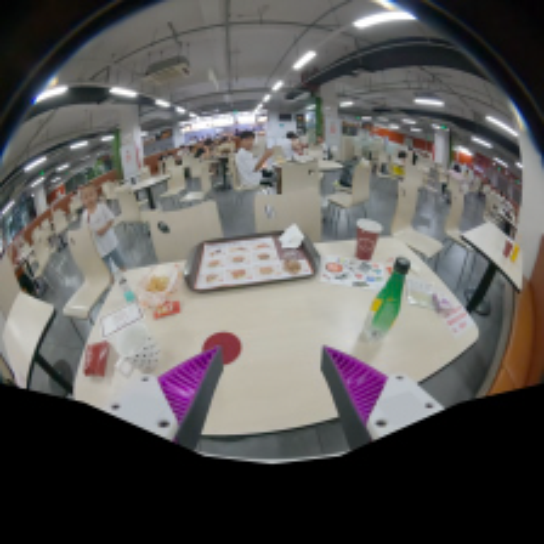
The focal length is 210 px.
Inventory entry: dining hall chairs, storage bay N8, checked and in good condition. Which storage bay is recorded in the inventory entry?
The recorded storage bay is N8.
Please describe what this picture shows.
The picture shows a gripper facing a table with a tray, a bottle, cups and assorted wrappers and papers, in a large dining hall with many chairs and a few people.
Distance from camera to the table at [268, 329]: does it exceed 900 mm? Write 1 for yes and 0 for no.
0
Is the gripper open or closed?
Open
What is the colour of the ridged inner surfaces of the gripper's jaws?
Purple
